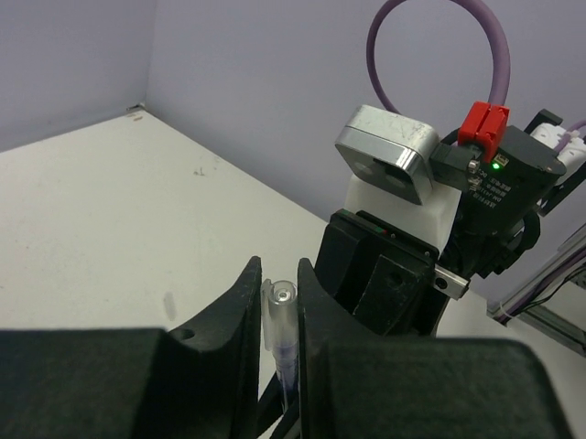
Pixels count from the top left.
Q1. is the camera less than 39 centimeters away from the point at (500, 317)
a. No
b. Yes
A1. a

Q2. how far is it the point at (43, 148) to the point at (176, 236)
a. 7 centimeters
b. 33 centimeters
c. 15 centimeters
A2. b

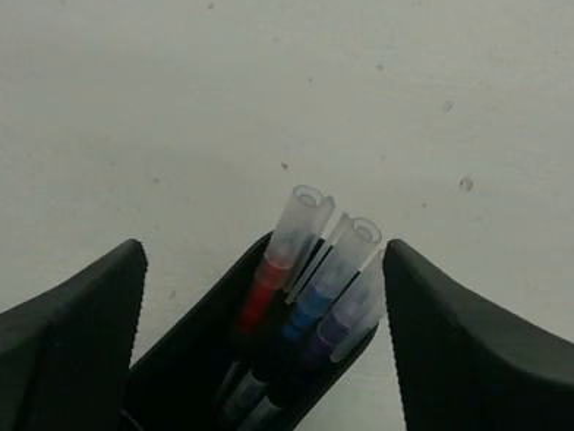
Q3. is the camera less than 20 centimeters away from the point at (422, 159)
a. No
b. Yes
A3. a

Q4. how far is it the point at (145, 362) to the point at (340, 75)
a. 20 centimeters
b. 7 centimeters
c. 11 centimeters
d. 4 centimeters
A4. a

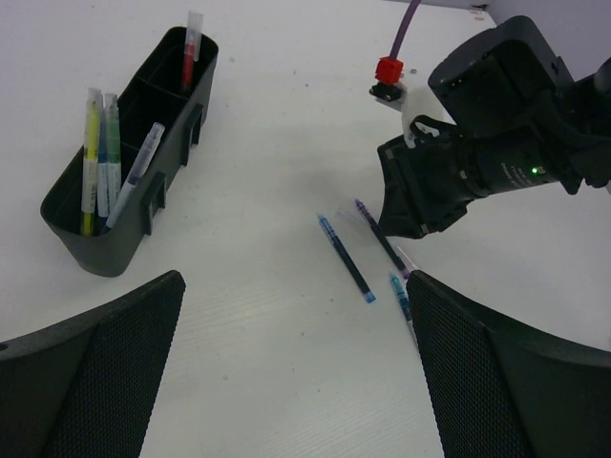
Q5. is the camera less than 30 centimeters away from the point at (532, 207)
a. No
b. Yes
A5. a

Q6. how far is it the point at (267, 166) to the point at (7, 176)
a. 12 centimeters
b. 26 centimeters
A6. b

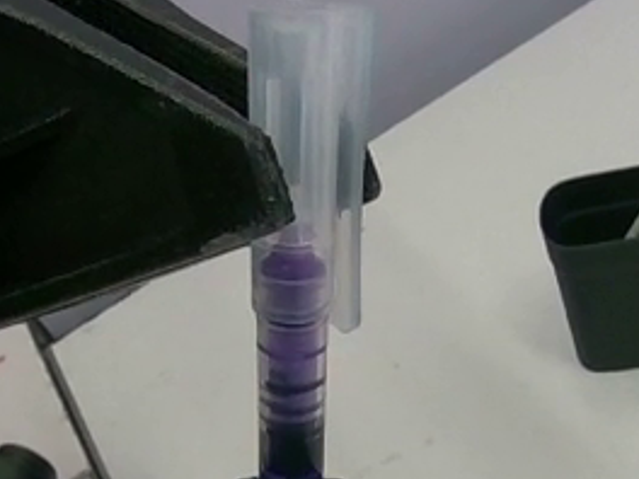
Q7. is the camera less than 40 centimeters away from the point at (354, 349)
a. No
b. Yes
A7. a

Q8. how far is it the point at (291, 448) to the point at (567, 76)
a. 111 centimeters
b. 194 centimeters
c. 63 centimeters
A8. c

